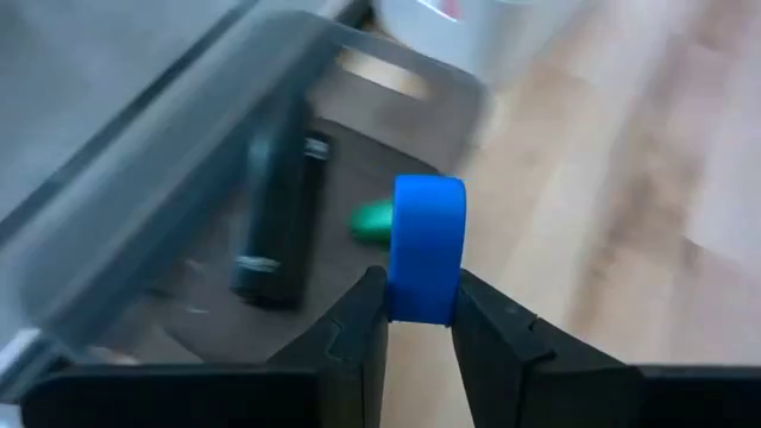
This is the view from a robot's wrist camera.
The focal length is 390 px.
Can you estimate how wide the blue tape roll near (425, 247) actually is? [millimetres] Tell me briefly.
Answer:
The blue tape roll near (425, 247) is roughly 17 millimetres across.
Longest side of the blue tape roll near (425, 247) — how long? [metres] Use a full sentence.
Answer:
The estimated length of the blue tape roll near (425, 247) is 0.036 metres.
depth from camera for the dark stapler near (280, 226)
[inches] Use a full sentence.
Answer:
In camera coordinates, the dark stapler near (280, 226) has a depth of 8.8 inches.
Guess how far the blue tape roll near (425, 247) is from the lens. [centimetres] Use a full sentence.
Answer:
Seen from the camera, the blue tape roll near (425, 247) lies at a depth of 9.2 centimetres.
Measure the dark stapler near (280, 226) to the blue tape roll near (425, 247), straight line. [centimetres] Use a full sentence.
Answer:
The distance of the dark stapler near (280, 226) from the blue tape roll near (425, 247) is about 14.8 centimetres.
